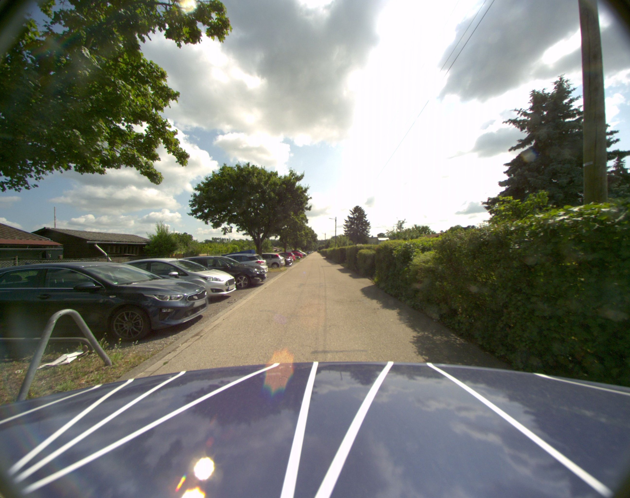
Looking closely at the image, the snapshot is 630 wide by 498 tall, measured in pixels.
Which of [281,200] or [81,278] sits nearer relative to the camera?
[81,278]

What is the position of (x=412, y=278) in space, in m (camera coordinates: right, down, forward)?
(2.37, 0.65, 5.44)

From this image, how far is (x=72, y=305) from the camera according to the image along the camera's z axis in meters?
3.83

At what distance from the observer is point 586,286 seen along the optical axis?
1977mm

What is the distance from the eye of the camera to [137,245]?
13821 millimetres

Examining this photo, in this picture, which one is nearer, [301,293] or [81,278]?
[81,278]

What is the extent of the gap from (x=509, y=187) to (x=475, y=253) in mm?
16907

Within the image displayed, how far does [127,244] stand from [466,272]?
55.2ft

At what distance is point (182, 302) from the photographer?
4.41m

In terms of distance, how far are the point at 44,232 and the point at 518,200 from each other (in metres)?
29.2

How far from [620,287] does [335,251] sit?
91.2ft

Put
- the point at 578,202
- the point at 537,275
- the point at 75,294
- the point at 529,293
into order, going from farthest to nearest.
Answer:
1. the point at 578,202
2. the point at 75,294
3. the point at 529,293
4. the point at 537,275

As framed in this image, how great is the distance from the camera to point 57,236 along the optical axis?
11.4m

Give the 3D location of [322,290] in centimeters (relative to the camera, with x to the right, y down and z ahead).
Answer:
(27, 160, 906)

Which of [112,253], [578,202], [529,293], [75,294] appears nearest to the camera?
[529,293]

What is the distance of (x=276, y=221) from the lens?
1711 centimetres

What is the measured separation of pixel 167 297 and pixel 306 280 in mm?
8100

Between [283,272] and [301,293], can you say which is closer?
[301,293]

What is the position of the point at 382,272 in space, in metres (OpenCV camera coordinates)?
(2.51, 0.81, 8.35)

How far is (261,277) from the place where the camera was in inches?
386

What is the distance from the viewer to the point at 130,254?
1376 cm

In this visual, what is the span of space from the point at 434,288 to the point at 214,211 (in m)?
14.3

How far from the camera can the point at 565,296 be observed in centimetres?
213
